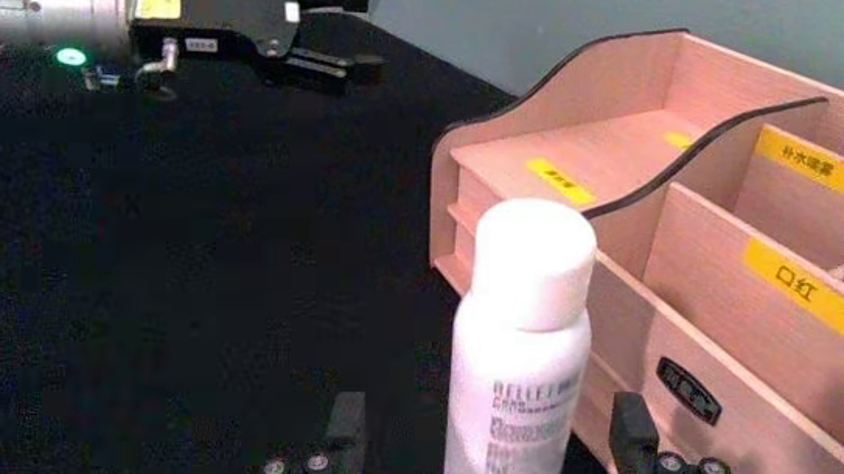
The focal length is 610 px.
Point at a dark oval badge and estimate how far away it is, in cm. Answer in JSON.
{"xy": [690, 389], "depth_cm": 22.7}
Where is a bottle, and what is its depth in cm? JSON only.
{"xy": [527, 412], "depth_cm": 18.8}
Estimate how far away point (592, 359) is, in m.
0.279
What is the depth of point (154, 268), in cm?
37.8
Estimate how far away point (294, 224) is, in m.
0.430
